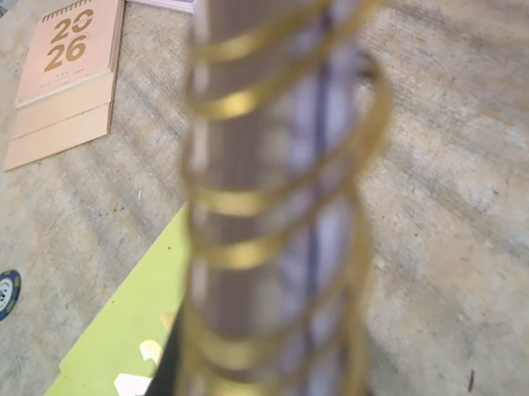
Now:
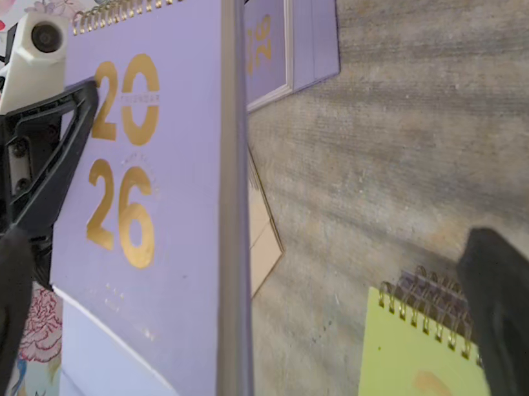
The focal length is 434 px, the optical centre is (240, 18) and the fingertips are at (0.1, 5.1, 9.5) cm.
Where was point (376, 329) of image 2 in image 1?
[174, 235]
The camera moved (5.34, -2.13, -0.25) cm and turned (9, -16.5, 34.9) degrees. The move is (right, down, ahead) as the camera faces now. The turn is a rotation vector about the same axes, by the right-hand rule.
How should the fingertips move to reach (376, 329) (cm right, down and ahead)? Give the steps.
Match in image 1: (174, 235)
Lens distortion: small, but non-square pixels can throw off triangulation
Depth ≈ 28.5 cm
Right of the camera ≈ 9.0 cm
Down from the camera ≈ 19.2 cm
Offset = (right, down, depth) - fingertips = (9.0, 19.2, 28.5) - (0.1, 5.1, 9.5) = (8.9, 14.1, 19.0) cm
If I closed now, would that point be between the fingertips? no
